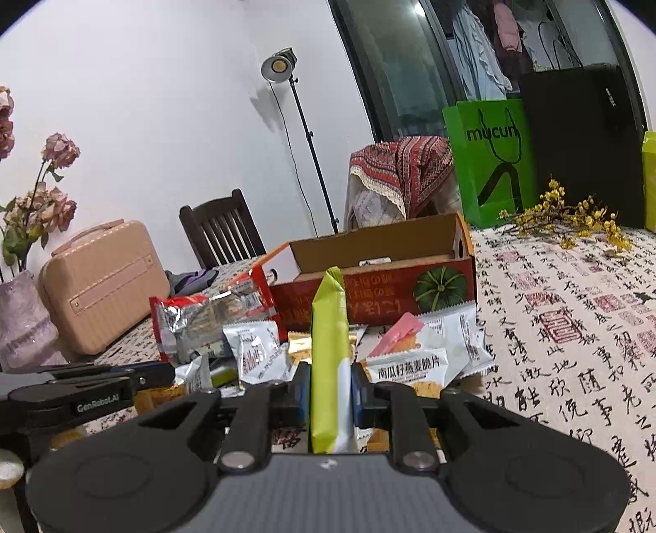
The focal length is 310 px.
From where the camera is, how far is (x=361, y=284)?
337 millimetres

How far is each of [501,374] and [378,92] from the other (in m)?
2.072

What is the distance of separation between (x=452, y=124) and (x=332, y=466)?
69.1cm

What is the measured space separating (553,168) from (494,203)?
0.527ft

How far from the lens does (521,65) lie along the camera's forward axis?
190.5 centimetres

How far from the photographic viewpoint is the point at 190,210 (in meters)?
1.040

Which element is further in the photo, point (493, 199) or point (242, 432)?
point (493, 199)

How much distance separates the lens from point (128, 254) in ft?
2.040

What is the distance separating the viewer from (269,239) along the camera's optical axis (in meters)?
1.688

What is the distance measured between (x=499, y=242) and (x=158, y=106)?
46.47 inches

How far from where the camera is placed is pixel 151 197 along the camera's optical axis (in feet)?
2.975

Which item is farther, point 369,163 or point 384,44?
point 384,44

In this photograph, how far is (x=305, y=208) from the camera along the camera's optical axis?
6.847ft

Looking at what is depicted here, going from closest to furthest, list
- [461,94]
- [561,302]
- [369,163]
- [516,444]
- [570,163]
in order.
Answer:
[516,444]
[561,302]
[570,163]
[369,163]
[461,94]

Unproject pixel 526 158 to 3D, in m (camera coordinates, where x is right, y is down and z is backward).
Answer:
(0.421, -0.244, -0.532)

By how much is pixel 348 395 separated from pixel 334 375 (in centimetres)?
1.2

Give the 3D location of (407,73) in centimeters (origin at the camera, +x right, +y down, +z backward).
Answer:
(53.9, -135.0, -178.6)

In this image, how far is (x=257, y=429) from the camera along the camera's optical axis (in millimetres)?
65

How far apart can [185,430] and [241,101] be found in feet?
5.826

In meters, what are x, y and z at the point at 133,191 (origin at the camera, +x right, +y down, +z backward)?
(-0.624, -0.257, -0.831)

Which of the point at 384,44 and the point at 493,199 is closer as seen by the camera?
the point at 493,199

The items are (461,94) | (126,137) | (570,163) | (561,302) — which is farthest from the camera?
(461,94)

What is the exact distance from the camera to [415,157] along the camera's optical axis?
113.9 cm
